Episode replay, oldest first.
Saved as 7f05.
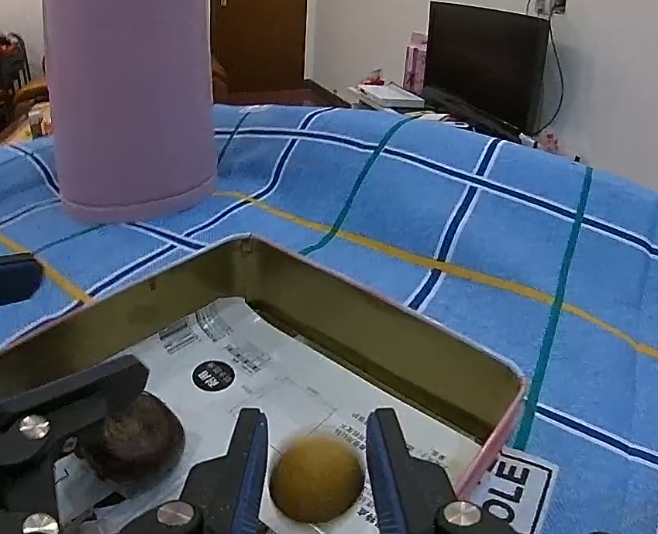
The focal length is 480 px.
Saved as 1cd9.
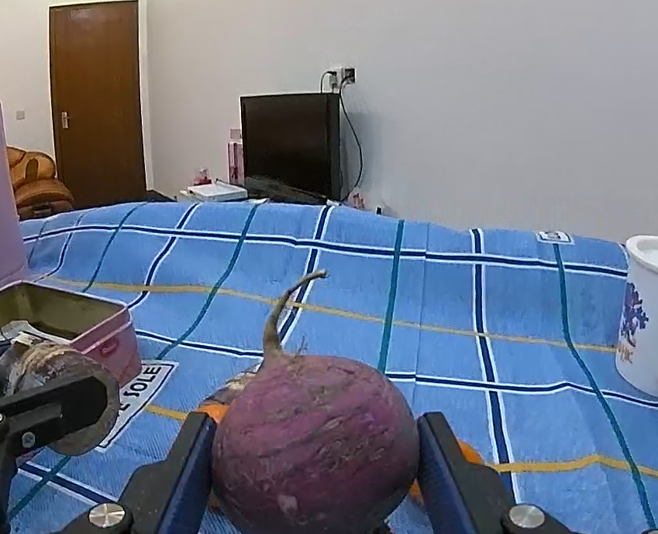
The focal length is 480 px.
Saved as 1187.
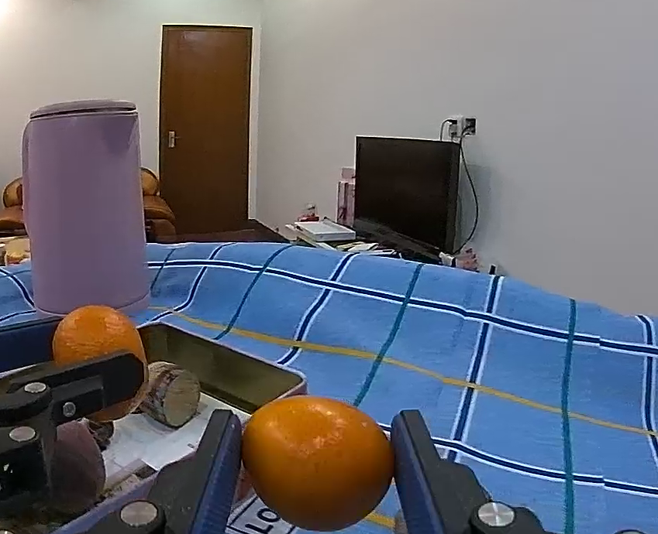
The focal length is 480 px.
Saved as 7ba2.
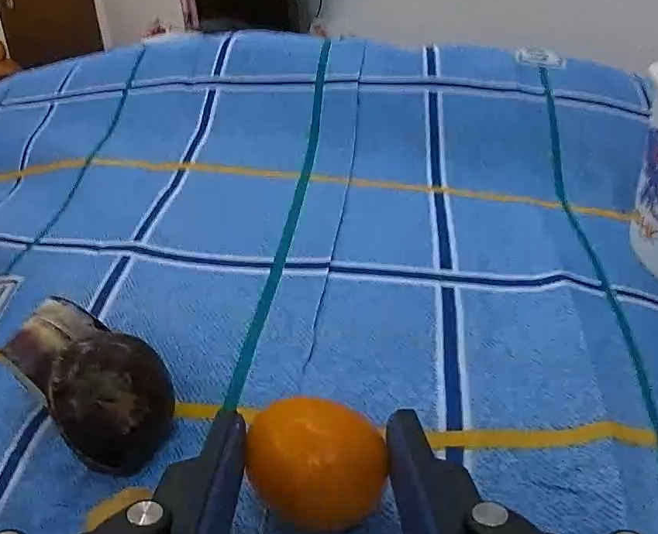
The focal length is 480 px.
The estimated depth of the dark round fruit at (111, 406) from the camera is 126 mm.
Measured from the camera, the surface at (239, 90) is 310 mm away.
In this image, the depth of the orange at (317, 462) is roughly 104 mm.
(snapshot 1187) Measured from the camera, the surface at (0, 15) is 3154 mm away.
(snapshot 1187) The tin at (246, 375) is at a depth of 302 mm.
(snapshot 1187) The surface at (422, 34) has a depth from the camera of 2029 mm.
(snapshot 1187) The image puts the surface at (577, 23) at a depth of 1267 mm.
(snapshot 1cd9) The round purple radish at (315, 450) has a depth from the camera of 90 mm.
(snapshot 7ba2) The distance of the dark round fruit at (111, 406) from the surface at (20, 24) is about 4448 mm.
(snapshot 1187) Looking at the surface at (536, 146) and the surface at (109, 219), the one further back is the surface at (536, 146).
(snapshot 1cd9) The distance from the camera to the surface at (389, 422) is 98 mm.
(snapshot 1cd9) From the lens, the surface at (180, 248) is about 467 mm away.
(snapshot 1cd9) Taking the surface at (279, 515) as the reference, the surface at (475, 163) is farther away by 1382 mm.
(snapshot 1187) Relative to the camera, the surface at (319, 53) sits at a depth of 3060 mm.
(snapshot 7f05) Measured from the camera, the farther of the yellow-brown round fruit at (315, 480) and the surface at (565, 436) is the surface at (565, 436).
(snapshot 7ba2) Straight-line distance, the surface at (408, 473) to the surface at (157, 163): 256 mm.
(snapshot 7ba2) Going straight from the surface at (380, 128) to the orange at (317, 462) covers 227 mm.
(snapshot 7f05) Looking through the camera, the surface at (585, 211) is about 291 mm away.
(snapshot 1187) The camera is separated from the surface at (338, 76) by 2839 mm.
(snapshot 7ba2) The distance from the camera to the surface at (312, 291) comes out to 199 mm.
